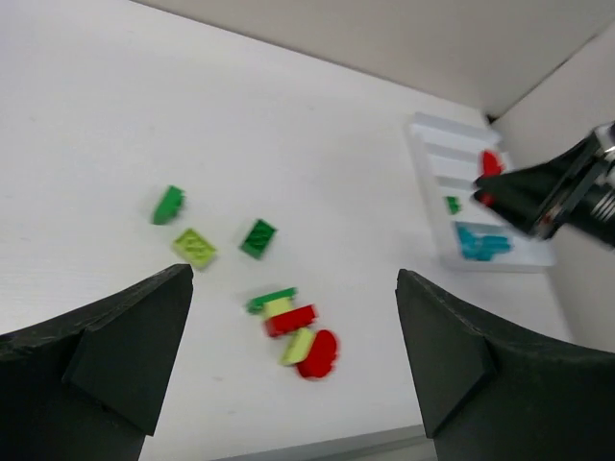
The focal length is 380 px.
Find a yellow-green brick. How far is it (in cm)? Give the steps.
Position in the image: (190, 245)
Opposite edges: (181, 236), (209, 261)
Size in the image = √((209 − 181)² + (261 − 236)²) = 38 px
True size ≈ 4.8 cm
Depth = focal length × true size ÷ size in the image = 380 × 4.8 ÷ 38 = 48.0 cm
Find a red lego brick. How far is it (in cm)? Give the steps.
Position in the image: (291, 321)
Opposite edges: (265, 330), (315, 313)
Size in the image = √((315 − 265)² + (330 − 313)²) = 53 px
True size ≈ 6.8 cm
Depth = focal length × true size ÷ size in the image = 380 × 6.8 ÷ 53 = 48.8 cm
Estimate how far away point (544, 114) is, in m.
0.882
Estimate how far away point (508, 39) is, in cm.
78.4
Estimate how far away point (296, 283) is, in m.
0.539
